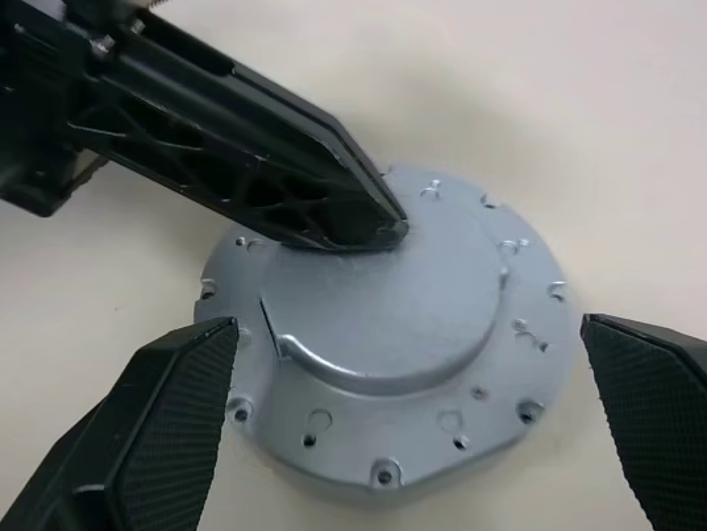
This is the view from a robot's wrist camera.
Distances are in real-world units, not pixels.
distance from the spot at pixel column 483, row 345 to the spot at pixel column 273, row 327 is roughly 49 mm
The camera is separated from the spot at pixel column 461, row 407 by 115 mm.
The distance from the camera to the spot at pixel column 483, row 345 is 122 mm.
The spot at pixel column 273, row 327 sits 119 mm from the camera.
The distance between the lens and the spot at pixel column 156, row 160 is 105 mm.
The depth of the spot at pixel column 223, row 245 exceeds that of the spot at pixel column 386, row 442 by 28 mm.
In this image, the depth of the spot at pixel column 54, row 116 is roughly 98 mm.
